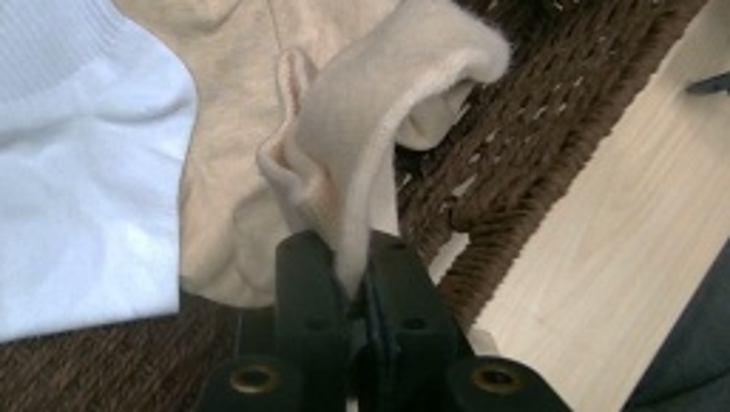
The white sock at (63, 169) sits 0.24 metres from the camera.
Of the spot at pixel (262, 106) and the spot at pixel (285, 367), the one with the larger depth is the spot at pixel (262, 106).
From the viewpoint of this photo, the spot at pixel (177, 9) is 0.25 metres away.
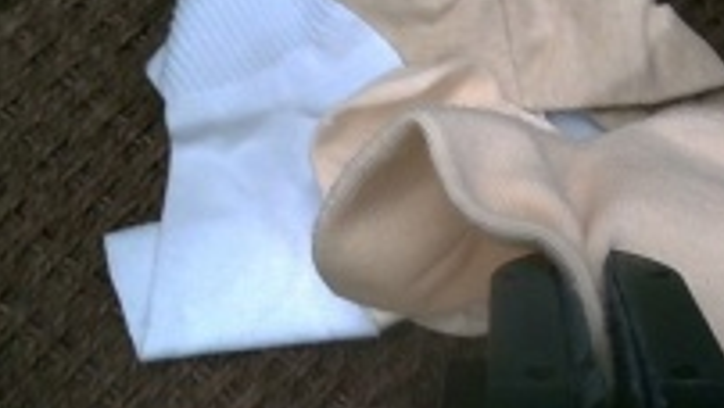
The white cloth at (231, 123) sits 0.30 metres from the camera.
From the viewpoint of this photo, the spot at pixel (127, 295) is 0.29 metres away.
